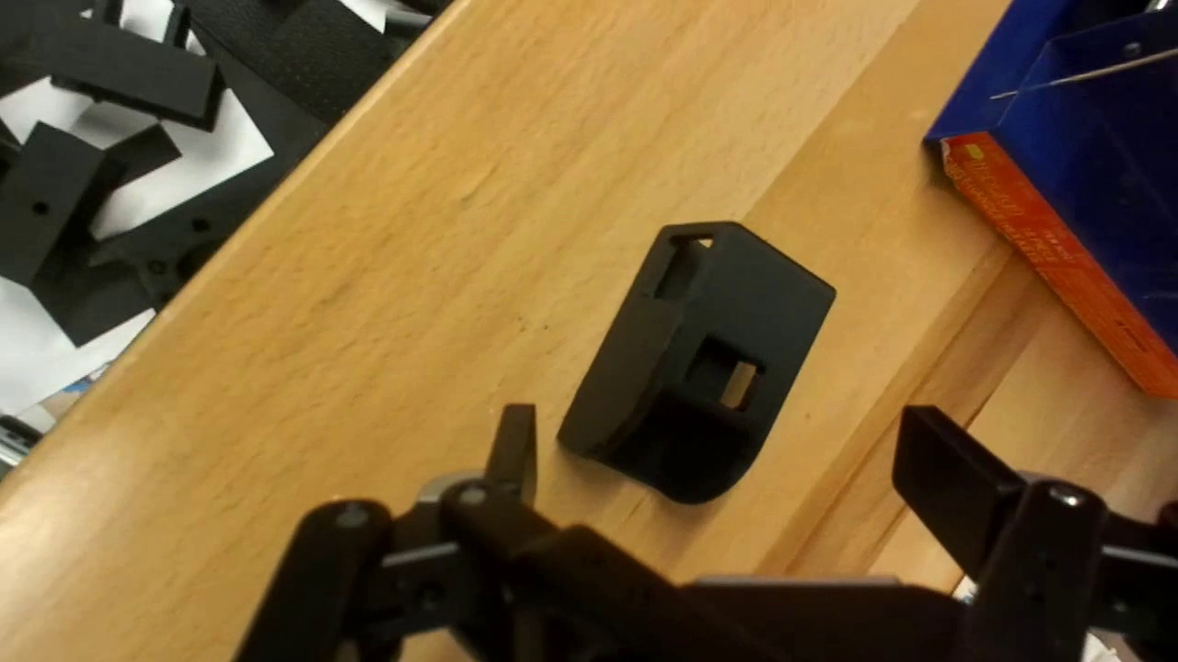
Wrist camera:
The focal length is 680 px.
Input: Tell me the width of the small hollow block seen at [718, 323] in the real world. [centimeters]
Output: 5.9
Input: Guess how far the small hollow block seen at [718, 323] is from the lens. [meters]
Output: 0.191
